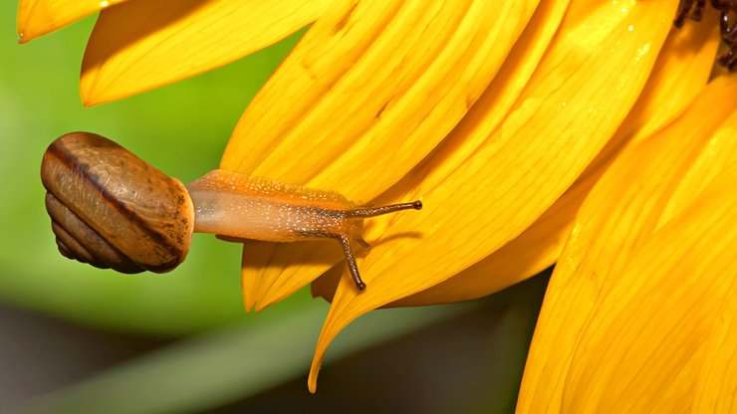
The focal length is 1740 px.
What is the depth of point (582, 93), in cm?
14.4
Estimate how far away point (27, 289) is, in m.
0.145
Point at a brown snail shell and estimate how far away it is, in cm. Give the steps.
Location: (115, 206)
Edge pixels: (45, 154), (184, 256)
Apparent size = sqrt((184 - 45)^2 + (256 - 154)^2) = 172 px
Real size: about 1.4 cm
Depth = focal length * real size / apparent size = 1740 * 1.4 / 172 = 14.2 cm
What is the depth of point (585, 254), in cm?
14.4
